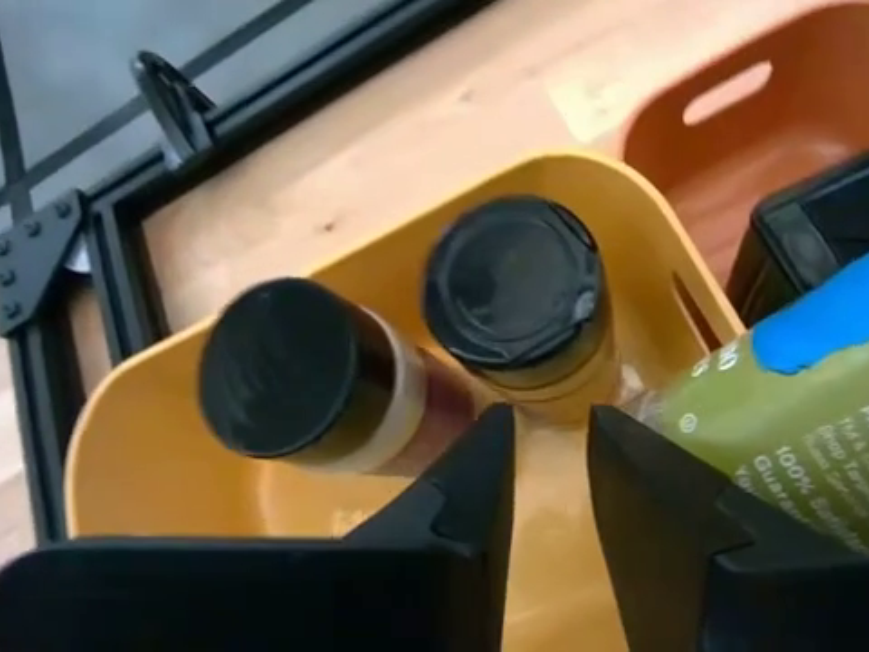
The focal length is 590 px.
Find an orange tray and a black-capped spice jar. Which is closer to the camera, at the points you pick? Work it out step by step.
Orange tray: pixel (154, 482), depth ≈ 21.2 cm
Black-capped spice jar: pixel (326, 397), depth ≈ 13.5 cm
Comparison: 13.5 < 21.2
Closer to the camera: black-capped spice jar
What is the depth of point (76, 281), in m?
0.310
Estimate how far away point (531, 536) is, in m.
0.215
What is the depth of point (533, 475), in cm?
22.1
